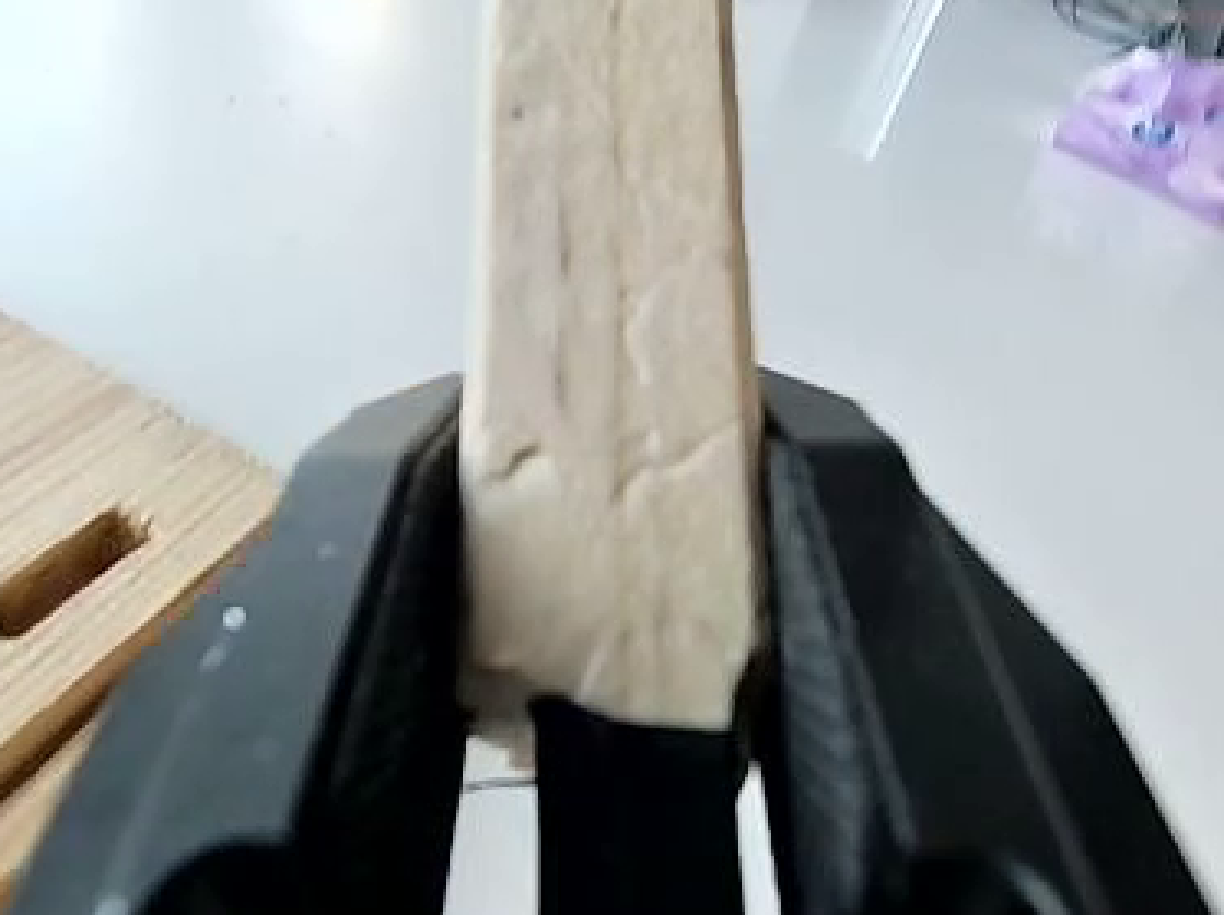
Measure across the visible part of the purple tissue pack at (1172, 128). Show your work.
True size ≈ 8.6 cm
Endpoints: (1146, 185), (1205, 61)
Size in the image = √((1205 − 1146)² + (185 − 61)²) = 137 px
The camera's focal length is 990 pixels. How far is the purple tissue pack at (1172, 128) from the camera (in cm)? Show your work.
Distance from the camera = focal length × true size ÷ size in the image = 990 × 8.6 ÷ 137 = 62.1 cm
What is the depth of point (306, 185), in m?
0.402
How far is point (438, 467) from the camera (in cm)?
7.6
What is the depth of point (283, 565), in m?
0.065
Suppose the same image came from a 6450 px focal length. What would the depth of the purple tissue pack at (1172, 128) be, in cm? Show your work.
Distance from the camera = focal length × true size ÷ size in the image = 6450 × 8.6 ÷ 137 = 404.9 cm
